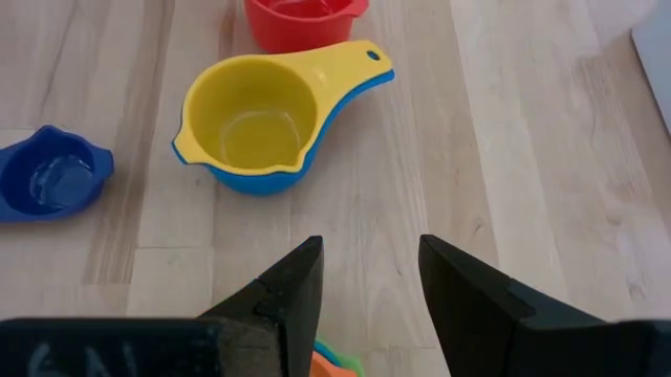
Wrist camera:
In this photo, which edge of the dark blue scoop seen at (57, 169) faces toward the yellow-lined blue cup seen at (266, 100): right or left?
A: right B: left
A
If a pointer landed on the dark blue scoop seen at (57, 169) when it was meant for the yellow-lined blue cup seen at (266, 100), which direction would correct it, right or left?
A: right B: left
A
